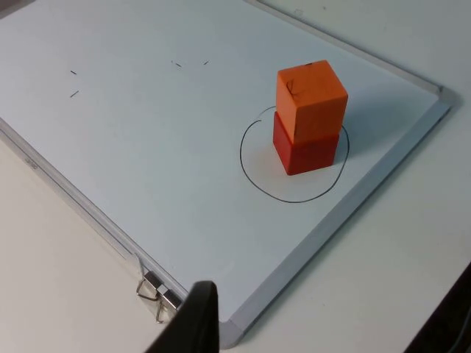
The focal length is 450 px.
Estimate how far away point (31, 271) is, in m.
0.436
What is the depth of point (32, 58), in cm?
61.7
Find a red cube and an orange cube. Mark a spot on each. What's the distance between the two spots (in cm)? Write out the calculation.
Red cube: pixel (308, 151), depth: about 45.4 cm
Orange cube: pixel (310, 99), depth: about 40.1 cm
Difference across the image: about 4.2 cm
Depth difference = 45.4 - 40.1 = 5.3 cm
Straight-line distance = sqrt(difference across the image^2 + depth difference^2) = sqrt(4.2^2 + 5.3^2) = 6.8 cm
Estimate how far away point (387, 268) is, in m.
0.421
